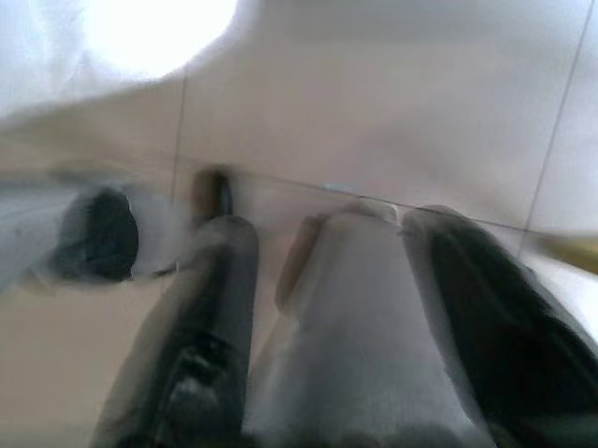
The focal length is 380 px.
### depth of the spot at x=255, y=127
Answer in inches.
The spot at x=255, y=127 sits about 20.6 in away.

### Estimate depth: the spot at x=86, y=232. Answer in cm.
25.8 cm or so.

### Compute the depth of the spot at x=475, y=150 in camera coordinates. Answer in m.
Roughly 0.509 m.

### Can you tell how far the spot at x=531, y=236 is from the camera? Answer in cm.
It's 51.8 cm away.

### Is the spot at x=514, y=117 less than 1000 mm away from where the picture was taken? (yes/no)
yes

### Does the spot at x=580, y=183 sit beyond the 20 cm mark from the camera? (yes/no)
yes

